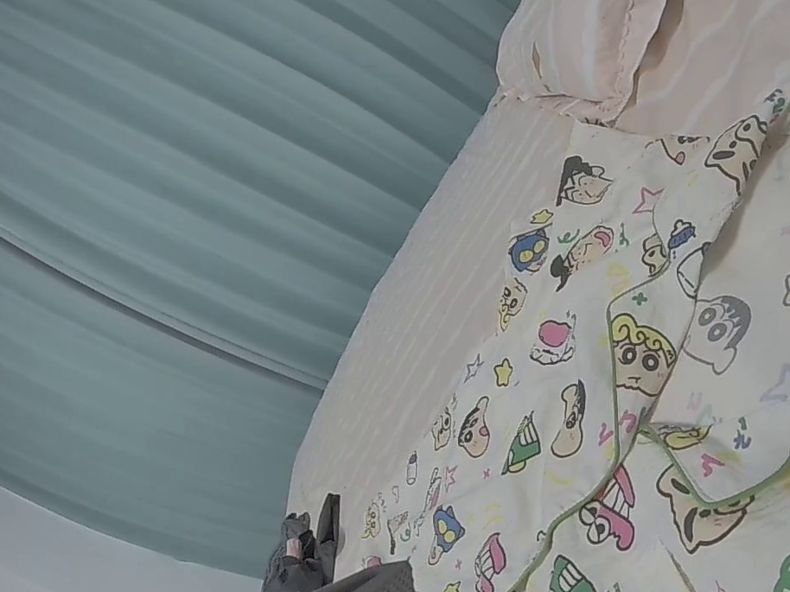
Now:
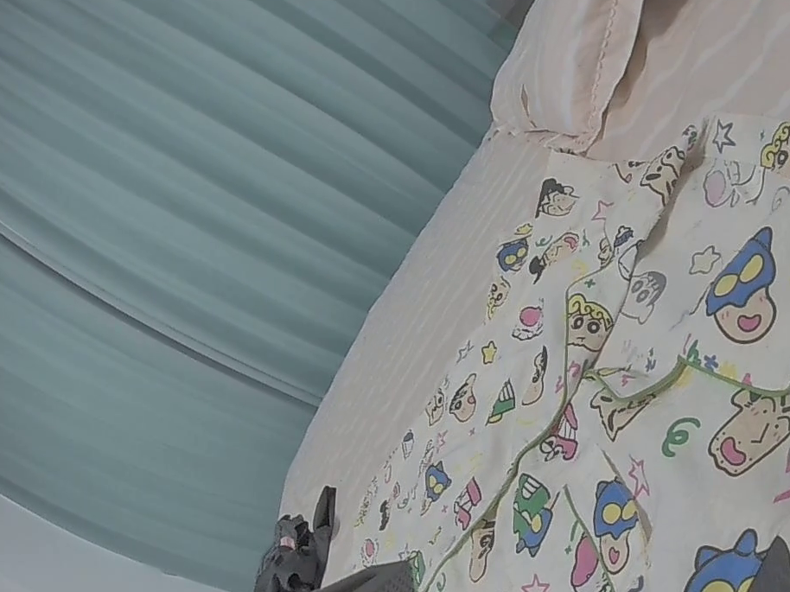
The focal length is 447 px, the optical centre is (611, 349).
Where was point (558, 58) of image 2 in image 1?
[578, 9]
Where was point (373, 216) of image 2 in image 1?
[373, 190]
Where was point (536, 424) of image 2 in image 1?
[574, 486]
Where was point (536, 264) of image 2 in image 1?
[559, 266]
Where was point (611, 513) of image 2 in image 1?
out of view
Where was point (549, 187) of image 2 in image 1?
[573, 166]
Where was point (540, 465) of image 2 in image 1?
[583, 549]
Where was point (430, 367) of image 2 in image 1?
[435, 376]
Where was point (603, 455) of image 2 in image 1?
[671, 559]
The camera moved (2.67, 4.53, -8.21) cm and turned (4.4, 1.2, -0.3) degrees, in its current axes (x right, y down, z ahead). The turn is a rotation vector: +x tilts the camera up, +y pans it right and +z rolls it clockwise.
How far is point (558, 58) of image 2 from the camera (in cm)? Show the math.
Same point in image 1: (578, 9)
Lens distortion: too large to triangulate
Depth by eye ~ 53.6 cm
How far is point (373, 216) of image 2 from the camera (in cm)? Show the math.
Same point in image 1: (373, 190)
Lens distortion: too large to triangulate
Depth by eye ~ 151.0 cm
